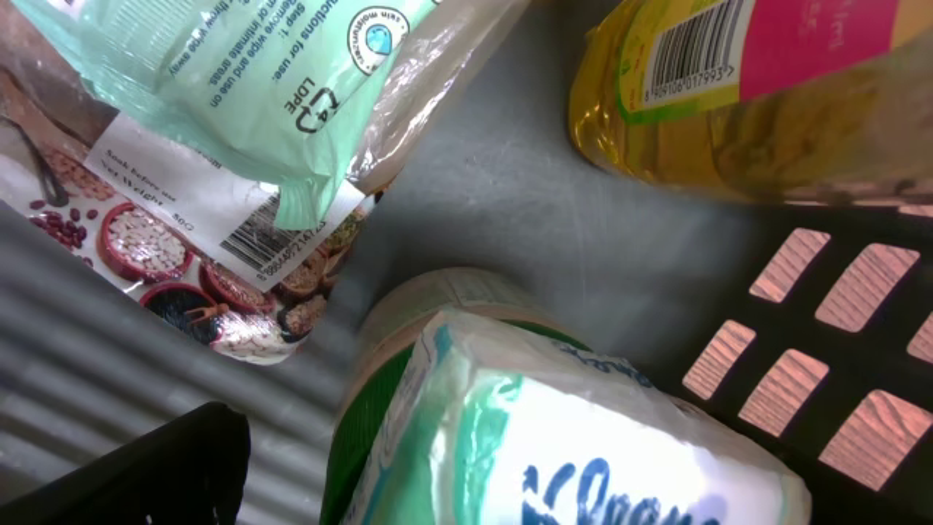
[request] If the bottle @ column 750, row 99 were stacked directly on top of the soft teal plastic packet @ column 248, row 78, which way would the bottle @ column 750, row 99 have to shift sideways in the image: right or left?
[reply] left
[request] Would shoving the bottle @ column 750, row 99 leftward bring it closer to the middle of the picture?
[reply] yes
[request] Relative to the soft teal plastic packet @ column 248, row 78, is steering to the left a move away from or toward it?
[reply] toward
